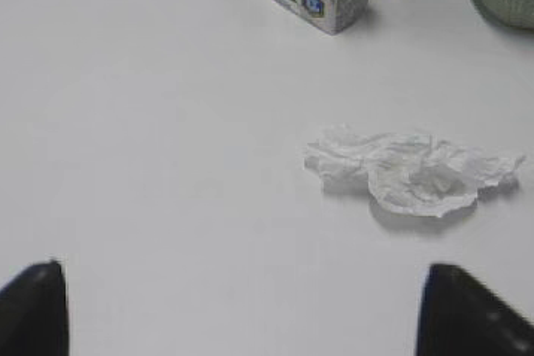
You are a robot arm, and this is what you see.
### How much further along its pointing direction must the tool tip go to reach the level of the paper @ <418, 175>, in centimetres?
about 28.5 centimetres

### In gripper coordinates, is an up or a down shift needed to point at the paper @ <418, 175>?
down

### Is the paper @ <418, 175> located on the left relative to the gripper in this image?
no

